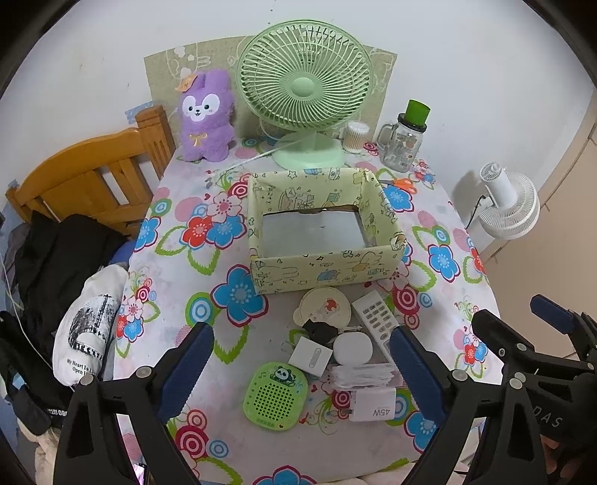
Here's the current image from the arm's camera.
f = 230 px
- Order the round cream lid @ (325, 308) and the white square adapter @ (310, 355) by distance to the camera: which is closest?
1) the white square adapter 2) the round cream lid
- 1
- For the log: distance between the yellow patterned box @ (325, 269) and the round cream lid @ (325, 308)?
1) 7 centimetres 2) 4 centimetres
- 1
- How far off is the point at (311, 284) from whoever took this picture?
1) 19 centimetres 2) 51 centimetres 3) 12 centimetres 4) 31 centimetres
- 4
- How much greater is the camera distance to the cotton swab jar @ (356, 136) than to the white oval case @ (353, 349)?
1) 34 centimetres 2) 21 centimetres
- 2
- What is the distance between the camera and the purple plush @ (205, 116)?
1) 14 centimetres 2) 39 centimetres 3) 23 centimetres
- 2
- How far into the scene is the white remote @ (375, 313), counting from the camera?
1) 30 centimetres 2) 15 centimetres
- 1
